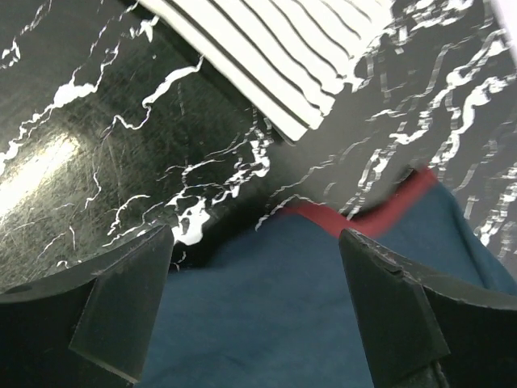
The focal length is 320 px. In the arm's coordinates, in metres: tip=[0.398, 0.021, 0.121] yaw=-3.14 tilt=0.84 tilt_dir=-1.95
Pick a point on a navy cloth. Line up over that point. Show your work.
Navy cloth: at (232, 333)
Spot straight below the gripper: (202, 206)
Offset right in the picture ≈ 0.020 m
Offset up in the picture ≈ -0.102 m
Picture right, in the arm's axes = (cos(yaw), sin(yaw)) = (cos(-3.14), sin(-3.14)) = (-1.000, -0.002)
Picture up, in the arm's axes = (-sin(yaw), cos(yaw)) = (0.002, -1.000)
Move = offset right × picture right + offset up × picture up = 0.020 × (-1.000, -0.002) + (-0.102) × (0.002, -1.000) = (-0.020, 0.102) m
Goal = tip + move = (0.398, 0.021) + (-0.020, 0.102) = (0.378, 0.123) m
Length of the move = √((-0.020)² + 0.102²) = 0.104 m
Lined up before moving (within 0.02 m)? 0.104 ≥ 0.02, so no
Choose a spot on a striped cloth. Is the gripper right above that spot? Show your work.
Striped cloth: at (287, 52)
Spot straight below the gripper: (202, 206)
Offset right in the picture ≈ 0.059 m
Offset up in the picture ≈ 0.120 m
Picture right, in the arm's axes = (cos(yaw), sin(yaw)) = (cos(-3.14), sin(-3.14)) = (-1.000, -0.002)
Picture up, in the arm's axes = (-sin(yaw), cos(yaw)) = (0.002, -1.000)
Move = offset right × picture right + offset up × picture up = 0.059 × (-1.000, -0.002) + 0.120 × (0.002, -1.000) = (-0.059, -0.120) m
Goal = tip + move = (0.398, 0.021) + (-0.059, -0.120) = (0.339, -0.099) m
Length of the move = √((-0.059)² + (-0.120)²) = 0.134 m
Lined up (within 0.02 m)? 0.134 ≥ 0.02, so no
